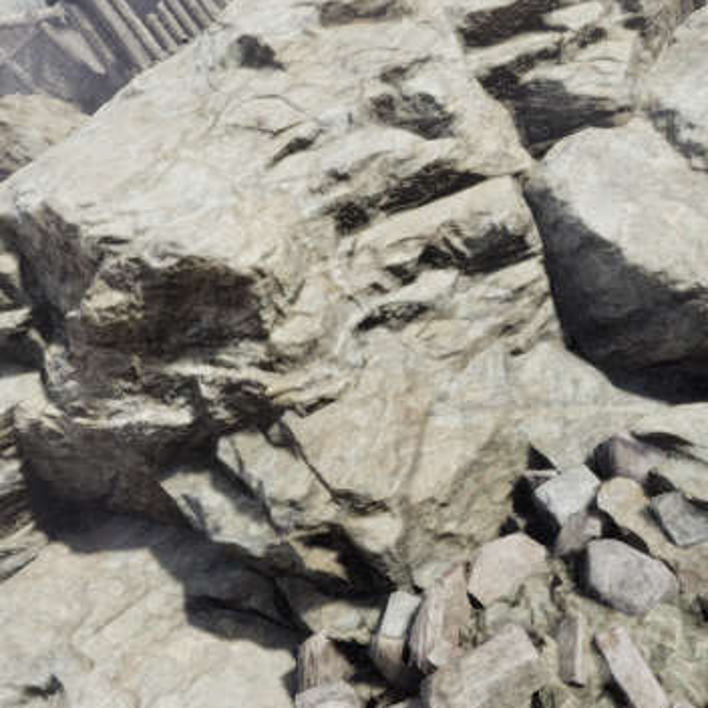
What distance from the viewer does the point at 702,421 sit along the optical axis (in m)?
5.92

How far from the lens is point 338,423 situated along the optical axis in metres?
6.66

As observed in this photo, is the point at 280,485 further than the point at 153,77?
No

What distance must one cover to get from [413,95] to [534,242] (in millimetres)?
2176

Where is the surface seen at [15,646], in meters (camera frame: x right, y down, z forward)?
(-4.54, 3.97, 8.65)

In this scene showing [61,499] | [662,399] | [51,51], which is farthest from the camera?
[51,51]

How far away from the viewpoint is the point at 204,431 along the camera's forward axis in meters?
7.41

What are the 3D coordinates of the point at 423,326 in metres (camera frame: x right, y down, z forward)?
(0.82, -0.29, 7.39)

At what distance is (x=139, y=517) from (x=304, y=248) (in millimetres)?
4623

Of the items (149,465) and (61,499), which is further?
(61,499)

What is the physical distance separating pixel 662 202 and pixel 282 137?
432 cm

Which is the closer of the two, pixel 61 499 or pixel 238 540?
pixel 238 540

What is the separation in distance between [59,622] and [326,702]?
14.7ft

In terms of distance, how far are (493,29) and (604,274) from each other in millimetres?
3437

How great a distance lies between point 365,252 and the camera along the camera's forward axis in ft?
24.1

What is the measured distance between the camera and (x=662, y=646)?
4881mm

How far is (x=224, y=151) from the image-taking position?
25.1ft

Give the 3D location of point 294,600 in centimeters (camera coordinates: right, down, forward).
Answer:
(-66, 284, 723)

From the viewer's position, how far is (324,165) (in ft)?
23.9

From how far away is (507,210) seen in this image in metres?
7.37

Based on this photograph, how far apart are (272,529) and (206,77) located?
18.3 feet

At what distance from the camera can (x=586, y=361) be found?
7526 millimetres

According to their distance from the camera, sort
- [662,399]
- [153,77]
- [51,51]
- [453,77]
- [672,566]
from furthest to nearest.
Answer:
[51,51] → [153,77] → [453,77] → [662,399] → [672,566]
